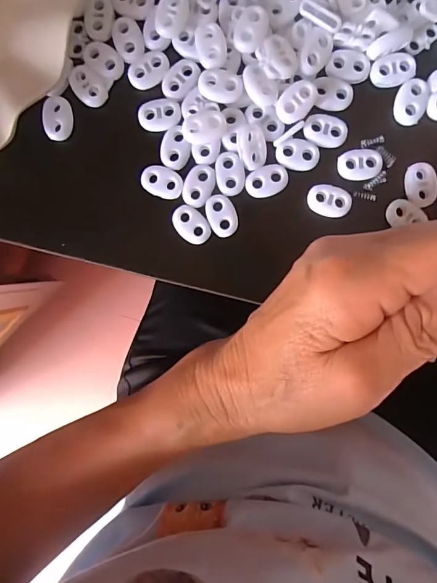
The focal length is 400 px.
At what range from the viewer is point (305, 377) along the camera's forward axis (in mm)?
147

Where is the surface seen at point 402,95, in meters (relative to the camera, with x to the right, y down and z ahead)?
(0.095, -0.101, 0.206)

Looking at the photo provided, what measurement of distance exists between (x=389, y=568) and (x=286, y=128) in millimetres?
244

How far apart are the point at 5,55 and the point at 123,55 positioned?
64 millimetres

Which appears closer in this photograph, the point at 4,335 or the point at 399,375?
the point at 399,375

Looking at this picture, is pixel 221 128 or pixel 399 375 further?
pixel 221 128

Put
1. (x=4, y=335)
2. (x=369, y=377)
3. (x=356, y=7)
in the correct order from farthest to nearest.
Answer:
(x=4, y=335) > (x=356, y=7) > (x=369, y=377)

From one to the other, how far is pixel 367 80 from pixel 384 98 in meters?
0.013

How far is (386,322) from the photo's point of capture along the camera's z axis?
146 mm

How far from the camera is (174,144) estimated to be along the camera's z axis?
0.695 feet

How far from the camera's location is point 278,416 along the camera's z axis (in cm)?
15.8

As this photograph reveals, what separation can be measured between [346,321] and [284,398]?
39 mm

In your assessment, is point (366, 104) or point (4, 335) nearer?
point (366, 104)

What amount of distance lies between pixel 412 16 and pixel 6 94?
21.0cm

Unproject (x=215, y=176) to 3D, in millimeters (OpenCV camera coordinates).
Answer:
(-1, -61, 212)

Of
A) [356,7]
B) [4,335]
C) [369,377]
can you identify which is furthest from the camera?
[4,335]

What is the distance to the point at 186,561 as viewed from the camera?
0.641ft

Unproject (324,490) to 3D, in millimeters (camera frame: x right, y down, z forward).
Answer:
(67, 126, 253)

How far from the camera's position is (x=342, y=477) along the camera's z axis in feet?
0.862

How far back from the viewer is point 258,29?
0.200 metres

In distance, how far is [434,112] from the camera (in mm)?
207

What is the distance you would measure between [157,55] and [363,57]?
10.7 cm

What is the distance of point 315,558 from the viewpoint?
0.204 metres
